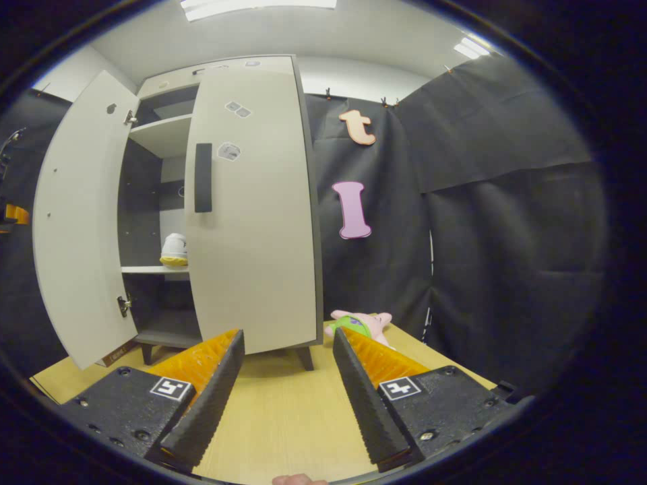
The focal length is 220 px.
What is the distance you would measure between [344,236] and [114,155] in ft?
3.14

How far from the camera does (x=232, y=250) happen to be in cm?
37.7

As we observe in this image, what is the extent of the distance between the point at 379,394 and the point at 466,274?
3.537 feet

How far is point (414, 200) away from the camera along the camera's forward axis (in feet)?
3.53

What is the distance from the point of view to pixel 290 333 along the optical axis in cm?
43.1

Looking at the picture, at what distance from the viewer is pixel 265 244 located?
409 mm

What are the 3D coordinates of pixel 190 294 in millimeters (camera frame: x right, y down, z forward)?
(-456, 206, 627)

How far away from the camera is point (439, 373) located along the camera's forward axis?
0.234ft

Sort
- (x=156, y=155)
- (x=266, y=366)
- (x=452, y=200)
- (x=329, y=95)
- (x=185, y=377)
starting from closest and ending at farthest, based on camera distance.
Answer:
(x=185, y=377), (x=266, y=366), (x=156, y=155), (x=452, y=200), (x=329, y=95)

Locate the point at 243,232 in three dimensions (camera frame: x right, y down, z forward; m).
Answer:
(-0.150, -0.023, 0.388)

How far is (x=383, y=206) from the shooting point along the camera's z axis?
1.06 m

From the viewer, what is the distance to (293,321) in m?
0.44

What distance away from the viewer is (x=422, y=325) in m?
1.13

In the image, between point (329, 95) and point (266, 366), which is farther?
point (329, 95)

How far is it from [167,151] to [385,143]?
1.06 metres

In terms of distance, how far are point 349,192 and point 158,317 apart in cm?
98.0

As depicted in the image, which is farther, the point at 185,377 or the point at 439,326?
the point at 439,326

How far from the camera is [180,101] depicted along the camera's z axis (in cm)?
45.5

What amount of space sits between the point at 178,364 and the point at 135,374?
30mm

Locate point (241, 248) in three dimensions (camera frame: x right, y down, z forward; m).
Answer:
(-0.153, 0.013, 0.385)

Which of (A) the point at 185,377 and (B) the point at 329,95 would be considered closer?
(A) the point at 185,377

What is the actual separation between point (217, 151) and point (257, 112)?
149 mm

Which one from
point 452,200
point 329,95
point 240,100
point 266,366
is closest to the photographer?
point 240,100
